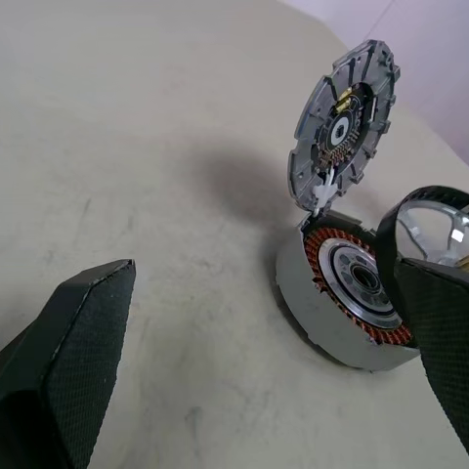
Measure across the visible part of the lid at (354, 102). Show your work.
True span ≈ 8.7 cm
Opposite edges: (299, 205), (385, 45)
Apparent span = √((385 - 299)² + (205 - 45)²) = 182 px
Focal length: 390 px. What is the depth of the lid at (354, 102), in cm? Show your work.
Depth = focal length · true span / apparent span = 390 · 8.7 / 182 = 18.6 cm
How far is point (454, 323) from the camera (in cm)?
7.7
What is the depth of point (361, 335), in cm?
17.3
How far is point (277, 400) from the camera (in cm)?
16.1
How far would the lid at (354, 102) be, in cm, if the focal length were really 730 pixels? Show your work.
Depth = focal length · true span / apparent span = 730 · 8.7 / 182 = 34.9 cm
